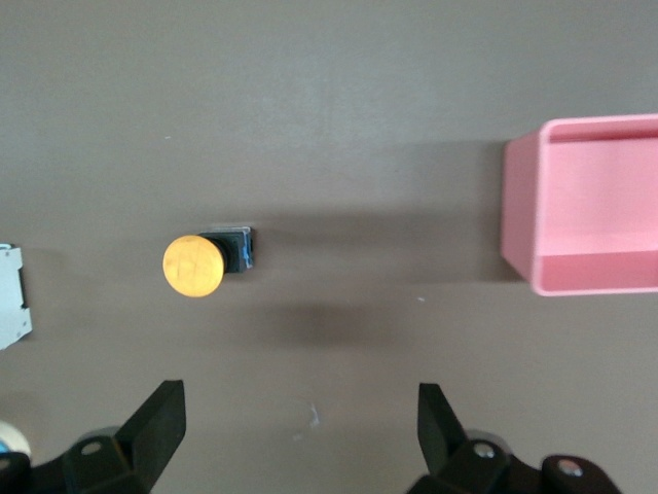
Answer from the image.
(1) If the camera wanted to lean toward the pink box at 581,175, which way would it lean, right or left?
Solution: right
(2) Which side, right or left, should the arm veer to avoid clipping the pink box at 581,175?
Solution: left
(3) Would turning the camera left swing it toward or away from the yellow button at 192,261?
Solution: toward
